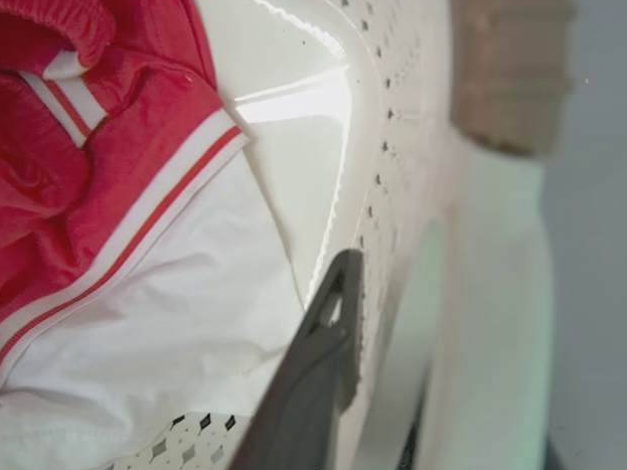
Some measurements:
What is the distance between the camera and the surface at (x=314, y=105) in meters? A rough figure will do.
The range from the camera to the surface at (x=314, y=105) is 0.22m.

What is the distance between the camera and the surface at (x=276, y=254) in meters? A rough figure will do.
The range from the camera to the surface at (x=276, y=254) is 0.22m.

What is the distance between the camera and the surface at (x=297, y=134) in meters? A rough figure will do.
The range from the camera to the surface at (x=297, y=134) is 0.22m.

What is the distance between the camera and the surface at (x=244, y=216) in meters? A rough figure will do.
The range from the camera to the surface at (x=244, y=216) is 0.21m.

